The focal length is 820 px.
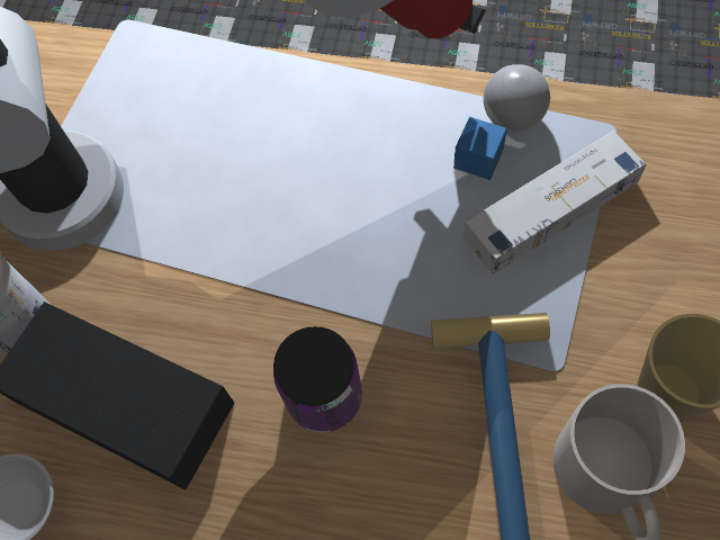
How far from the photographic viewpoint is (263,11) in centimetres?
201.9

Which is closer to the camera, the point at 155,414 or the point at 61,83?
the point at 155,414

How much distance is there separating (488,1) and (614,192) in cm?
128.8

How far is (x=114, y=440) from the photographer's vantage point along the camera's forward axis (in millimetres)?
717

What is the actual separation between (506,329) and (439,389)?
0.282ft

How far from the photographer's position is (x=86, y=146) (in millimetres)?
877

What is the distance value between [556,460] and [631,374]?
0.119 m

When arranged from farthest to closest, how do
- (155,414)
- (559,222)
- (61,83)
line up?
(61,83) → (559,222) → (155,414)

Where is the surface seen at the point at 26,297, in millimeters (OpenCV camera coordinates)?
(-314, 26, 767)

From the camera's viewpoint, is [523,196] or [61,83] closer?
[523,196]

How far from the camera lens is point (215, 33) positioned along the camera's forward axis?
1.999m

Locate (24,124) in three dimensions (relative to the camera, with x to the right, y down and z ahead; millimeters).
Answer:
(-286, -124, 696)

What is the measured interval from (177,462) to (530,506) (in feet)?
1.025

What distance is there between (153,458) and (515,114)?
48.9 cm

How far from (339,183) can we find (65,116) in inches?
13.17

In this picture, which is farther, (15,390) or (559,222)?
(559,222)

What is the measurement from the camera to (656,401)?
666 millimetres

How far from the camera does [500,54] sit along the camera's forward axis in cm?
191.8

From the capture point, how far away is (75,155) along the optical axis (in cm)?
83.1

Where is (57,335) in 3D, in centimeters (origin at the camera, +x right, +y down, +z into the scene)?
(-28.2, 6.2, 76.3)

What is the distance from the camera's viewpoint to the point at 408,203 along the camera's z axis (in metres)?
0.863

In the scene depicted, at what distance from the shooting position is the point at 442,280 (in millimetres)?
822

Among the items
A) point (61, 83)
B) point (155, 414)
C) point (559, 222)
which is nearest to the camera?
point (155, 414)
